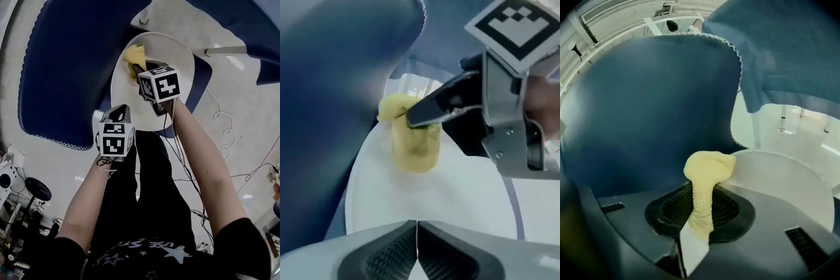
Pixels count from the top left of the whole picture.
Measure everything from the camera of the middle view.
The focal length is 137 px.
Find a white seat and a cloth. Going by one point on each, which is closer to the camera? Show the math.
White seat: pixel (435, 197), depth: about 21.3 cm
Cloth: pixel (416, 137), depth: about 17.9 cm
Compare the depths: 17.9 < 21.3
Answer: cloth
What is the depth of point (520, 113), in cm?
8.1
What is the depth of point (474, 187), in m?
0.247
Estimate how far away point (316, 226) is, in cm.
12.8
